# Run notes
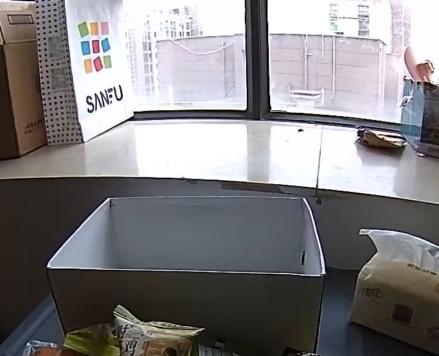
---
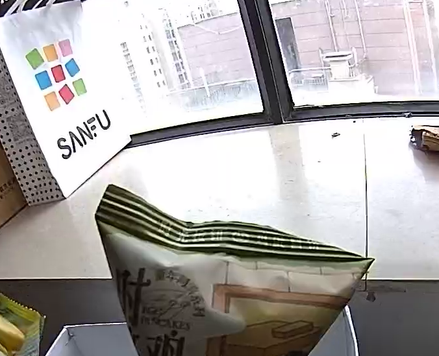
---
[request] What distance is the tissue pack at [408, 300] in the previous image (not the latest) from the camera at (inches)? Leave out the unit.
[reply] 16.1
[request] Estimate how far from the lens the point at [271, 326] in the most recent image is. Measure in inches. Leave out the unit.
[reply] 3.4
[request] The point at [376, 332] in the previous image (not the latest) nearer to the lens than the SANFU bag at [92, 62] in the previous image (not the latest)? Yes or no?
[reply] Yes.
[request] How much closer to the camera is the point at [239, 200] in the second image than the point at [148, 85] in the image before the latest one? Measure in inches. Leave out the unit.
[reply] 26.9
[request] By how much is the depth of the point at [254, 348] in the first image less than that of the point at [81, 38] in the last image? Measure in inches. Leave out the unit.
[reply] 19.0
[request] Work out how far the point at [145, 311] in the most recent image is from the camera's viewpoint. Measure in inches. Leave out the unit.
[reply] 3.5
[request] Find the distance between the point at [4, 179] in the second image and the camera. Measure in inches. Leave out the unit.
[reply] 29.0
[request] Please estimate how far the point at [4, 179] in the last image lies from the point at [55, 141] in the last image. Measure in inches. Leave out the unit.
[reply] 5.2
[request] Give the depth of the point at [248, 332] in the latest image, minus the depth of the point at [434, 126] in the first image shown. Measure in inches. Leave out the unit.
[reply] -26.7
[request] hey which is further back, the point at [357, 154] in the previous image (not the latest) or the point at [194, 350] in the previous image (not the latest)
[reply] point at [357, 154] in the previous image (not the latest)
